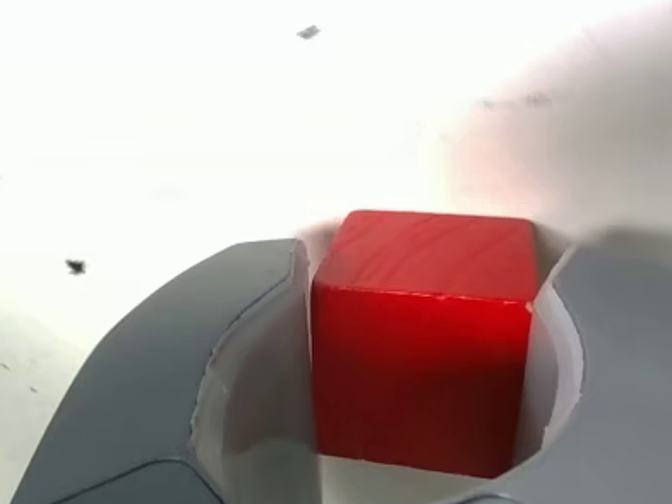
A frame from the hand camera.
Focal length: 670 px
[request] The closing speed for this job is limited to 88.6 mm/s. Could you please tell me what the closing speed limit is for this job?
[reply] The closing speed limit is 88.6 mm/s.
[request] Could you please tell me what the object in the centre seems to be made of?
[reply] It seems to be made of painted wood or plastic.
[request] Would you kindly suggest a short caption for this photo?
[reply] Red cube between grey gripper fingers
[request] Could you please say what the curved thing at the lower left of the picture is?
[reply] It appears to be one of the gripper's grey fingers.
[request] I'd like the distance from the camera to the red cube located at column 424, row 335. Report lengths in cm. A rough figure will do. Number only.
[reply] 12
